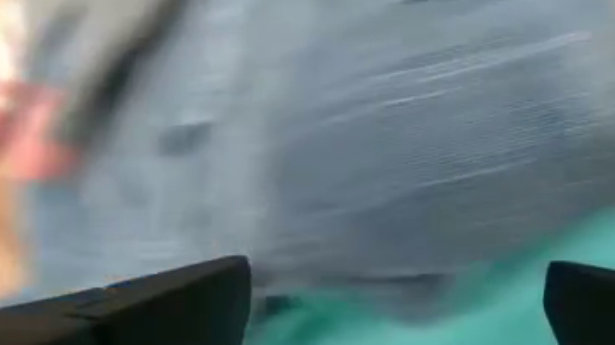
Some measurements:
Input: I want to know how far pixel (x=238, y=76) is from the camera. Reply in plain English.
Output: 22.1 cm from the camera.
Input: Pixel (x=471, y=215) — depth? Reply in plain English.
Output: Close to 18.5 cm.
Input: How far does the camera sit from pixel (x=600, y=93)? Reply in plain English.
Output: Roughly 16.7 cm.
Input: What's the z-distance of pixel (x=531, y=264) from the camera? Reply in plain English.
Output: Around 22.1 cm.
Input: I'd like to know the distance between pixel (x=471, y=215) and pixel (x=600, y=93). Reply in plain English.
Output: The distance is about 5.6 cm.
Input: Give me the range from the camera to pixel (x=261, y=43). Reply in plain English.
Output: It's 21.6 cm away.
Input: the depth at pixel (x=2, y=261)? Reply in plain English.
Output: Close to 32.4 cm.
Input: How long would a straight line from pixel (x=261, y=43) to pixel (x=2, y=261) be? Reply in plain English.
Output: Approximately 21.5 cm.
